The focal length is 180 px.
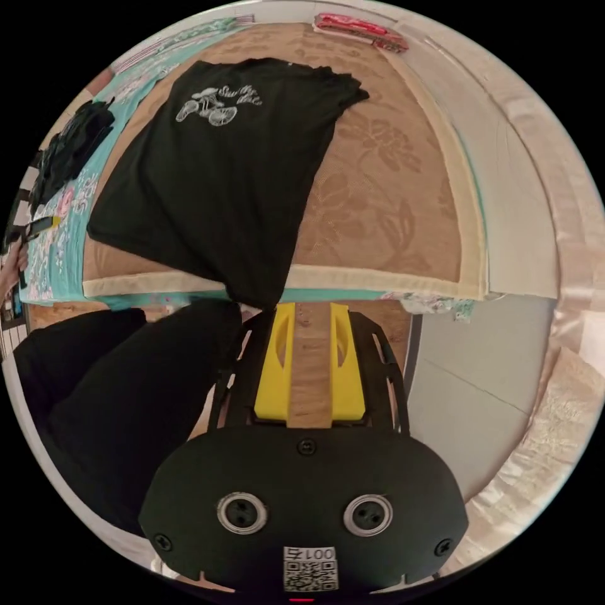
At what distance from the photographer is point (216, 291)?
0.25 m

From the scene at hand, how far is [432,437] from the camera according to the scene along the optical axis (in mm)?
599

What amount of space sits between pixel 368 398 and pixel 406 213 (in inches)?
12.85

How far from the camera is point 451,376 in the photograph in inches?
22.34

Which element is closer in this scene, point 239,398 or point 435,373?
point 239,398

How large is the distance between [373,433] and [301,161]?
32.9 centimetres

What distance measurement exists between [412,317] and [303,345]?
0.61 metres

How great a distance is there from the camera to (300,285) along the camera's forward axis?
0.841 ft

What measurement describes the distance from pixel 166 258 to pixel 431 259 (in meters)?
0.46

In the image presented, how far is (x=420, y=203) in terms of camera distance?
0.856ft

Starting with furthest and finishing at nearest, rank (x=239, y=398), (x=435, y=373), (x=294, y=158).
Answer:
(x=435, y=373), (x=294, y=158), (x=239, y=398)

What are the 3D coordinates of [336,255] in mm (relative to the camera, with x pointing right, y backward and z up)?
(48, -254, 79)

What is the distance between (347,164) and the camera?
0.784 feet

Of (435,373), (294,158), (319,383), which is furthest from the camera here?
(319,383)

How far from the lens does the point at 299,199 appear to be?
9.20 inches

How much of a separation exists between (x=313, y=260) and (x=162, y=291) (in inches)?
9.80

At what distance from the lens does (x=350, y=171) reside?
241mm

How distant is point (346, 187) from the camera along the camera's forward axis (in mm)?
243

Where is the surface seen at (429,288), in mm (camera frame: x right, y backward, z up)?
(240, -288, 38)

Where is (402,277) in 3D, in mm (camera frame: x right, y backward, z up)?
(169, -274, 53)

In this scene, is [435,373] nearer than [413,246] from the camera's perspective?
No

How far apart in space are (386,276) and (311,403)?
0.88 meters

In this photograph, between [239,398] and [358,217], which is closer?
[239,398]
